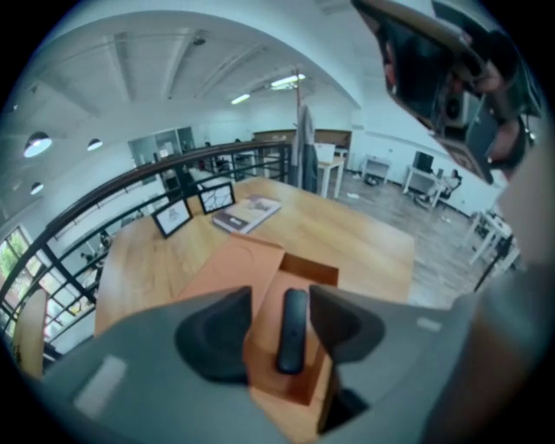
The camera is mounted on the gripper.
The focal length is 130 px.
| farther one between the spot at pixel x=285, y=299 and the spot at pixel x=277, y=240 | The spot at pixel x=277, y=240 |
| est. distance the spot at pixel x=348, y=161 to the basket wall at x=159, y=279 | Can't see any basket wall |
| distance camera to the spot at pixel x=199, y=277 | 0.213 metres |
